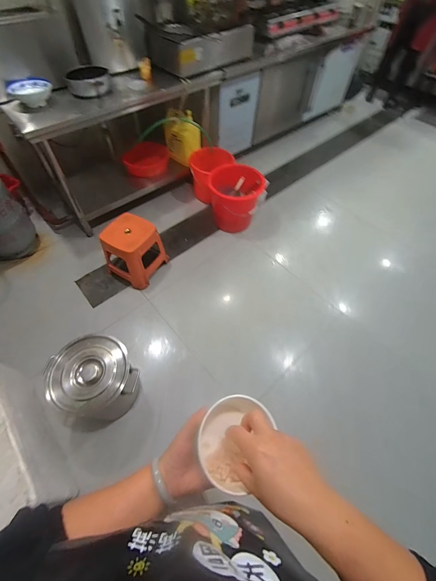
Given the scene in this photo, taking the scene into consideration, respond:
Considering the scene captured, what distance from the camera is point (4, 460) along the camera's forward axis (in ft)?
2.851

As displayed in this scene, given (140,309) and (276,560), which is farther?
(140,309)

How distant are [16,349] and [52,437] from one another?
55.5cm

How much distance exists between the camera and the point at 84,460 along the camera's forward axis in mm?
1143

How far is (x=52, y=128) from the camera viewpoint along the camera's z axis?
1.222 meters

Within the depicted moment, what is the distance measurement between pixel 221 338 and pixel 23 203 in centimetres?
169.4

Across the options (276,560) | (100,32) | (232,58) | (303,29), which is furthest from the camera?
(303,29)

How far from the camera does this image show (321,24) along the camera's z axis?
1913mm

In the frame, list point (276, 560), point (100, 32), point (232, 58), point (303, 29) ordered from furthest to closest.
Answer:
point (303, 29)
point (232, 58)
point (100, 32)
point (276, 560)

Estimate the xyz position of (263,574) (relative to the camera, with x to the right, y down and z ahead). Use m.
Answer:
(0.038, 0.234, 0.244)

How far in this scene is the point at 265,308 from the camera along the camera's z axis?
1.593m

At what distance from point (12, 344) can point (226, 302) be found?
115.9 centimetres

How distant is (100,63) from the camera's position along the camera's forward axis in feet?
4.644

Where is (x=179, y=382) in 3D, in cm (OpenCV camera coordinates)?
(-19.6, 45.7, 140.6)

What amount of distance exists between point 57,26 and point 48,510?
2.047 m

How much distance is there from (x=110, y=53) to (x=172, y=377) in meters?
1.794

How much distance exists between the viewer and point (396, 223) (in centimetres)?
175.1

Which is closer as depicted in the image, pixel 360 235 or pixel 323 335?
pixel 323 335

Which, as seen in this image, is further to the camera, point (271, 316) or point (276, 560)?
point (271, 316)

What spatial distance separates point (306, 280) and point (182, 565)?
1.615 m

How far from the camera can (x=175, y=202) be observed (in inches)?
75.54

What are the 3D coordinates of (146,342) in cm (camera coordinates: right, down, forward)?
(-37.6, 26.7, 143.8)

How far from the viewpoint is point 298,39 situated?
185.6 centimetres
